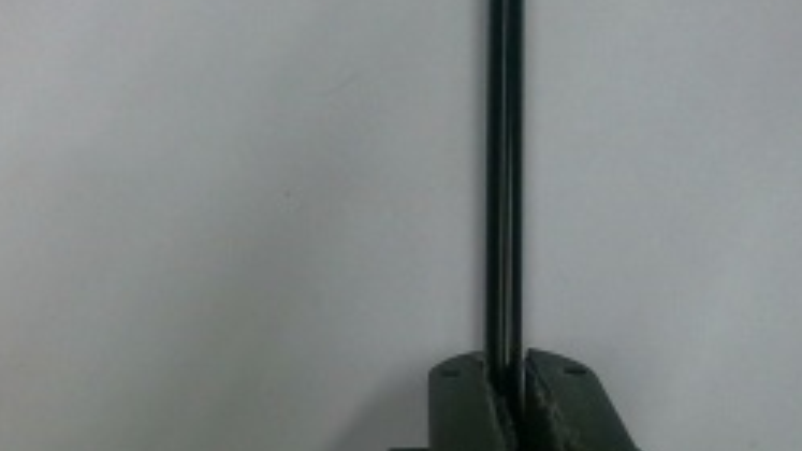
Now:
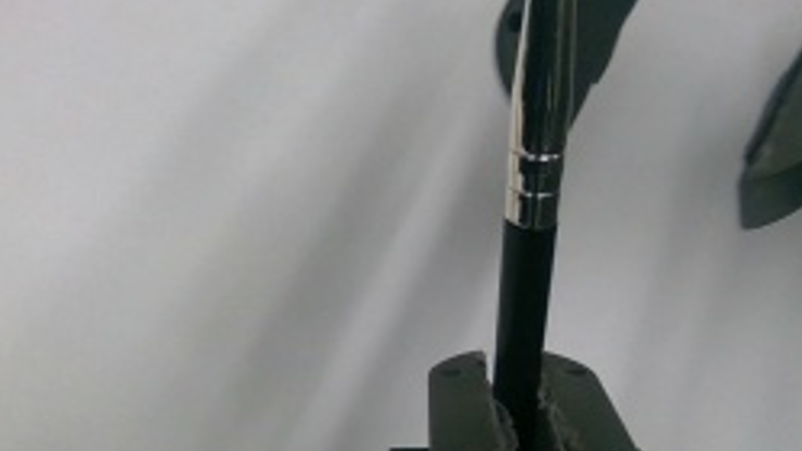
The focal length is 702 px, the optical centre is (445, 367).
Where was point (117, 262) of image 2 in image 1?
[316, 254]
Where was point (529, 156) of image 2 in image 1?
moved
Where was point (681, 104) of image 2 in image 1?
out of view
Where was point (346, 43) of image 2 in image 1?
out of view
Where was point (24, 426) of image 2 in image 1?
out of view
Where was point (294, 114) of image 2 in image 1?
out of view
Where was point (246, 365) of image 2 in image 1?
out of view
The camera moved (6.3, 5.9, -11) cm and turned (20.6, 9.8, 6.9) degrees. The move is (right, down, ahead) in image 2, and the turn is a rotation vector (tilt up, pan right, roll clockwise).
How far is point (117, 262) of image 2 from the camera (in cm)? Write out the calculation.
In image 1: (316, 254)
Lens distortion: small
Corrected for the turn = (316, 254) rotated by (-20.6, -9.8, -6.9) degrees = (185, 535)
Disparity in y = 535 - 262 = 273 px
Pixels from centre = 535 - 367 = 168 px
Depth = (focal length · move down - pixels from centre · move ahead) / disparity = (702 · 5.9 - 168 · (-11)) / 273 = (4141.8 - (-1848)) / 273 = 5989.8 / 273 = 21.9 cm
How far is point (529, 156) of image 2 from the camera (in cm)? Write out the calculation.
In image 1: it moved, so can't triangulate
Depth ≈ 8.4 cm
